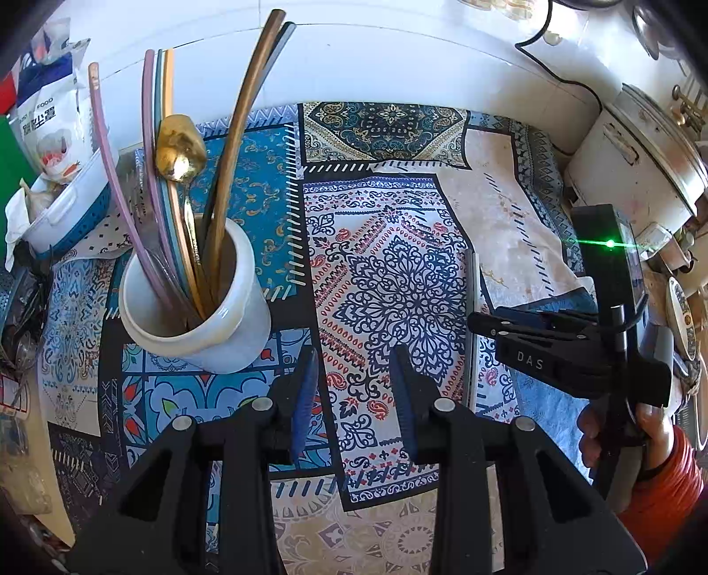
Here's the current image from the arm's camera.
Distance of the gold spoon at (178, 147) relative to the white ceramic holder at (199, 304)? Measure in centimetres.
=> I get 10.3 cm.
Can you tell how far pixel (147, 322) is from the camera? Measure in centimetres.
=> The camera is 12.8 cm from pixel (147, 322).
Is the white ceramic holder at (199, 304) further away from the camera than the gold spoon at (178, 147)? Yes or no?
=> Yes
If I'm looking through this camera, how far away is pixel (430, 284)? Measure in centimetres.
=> 25.1 cm, roughly.
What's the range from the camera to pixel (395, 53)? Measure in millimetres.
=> 241 mm.
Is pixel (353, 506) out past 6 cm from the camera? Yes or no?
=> Yes
